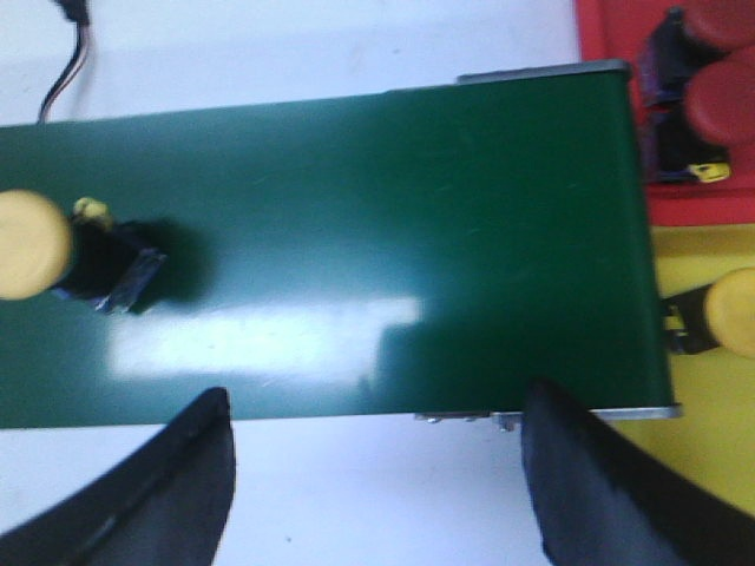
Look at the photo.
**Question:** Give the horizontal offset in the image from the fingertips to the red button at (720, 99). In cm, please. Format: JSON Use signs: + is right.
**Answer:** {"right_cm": 14.4}

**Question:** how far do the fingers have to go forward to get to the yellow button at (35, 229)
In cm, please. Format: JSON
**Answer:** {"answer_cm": 9.3}

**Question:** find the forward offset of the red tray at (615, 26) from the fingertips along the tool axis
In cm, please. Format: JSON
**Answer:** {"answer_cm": 26.2}

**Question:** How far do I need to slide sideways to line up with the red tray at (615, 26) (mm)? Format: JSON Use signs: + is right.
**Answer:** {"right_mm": 131}

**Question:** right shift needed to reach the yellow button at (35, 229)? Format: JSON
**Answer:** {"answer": false}

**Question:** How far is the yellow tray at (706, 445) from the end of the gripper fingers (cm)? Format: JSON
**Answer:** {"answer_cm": 25.9}

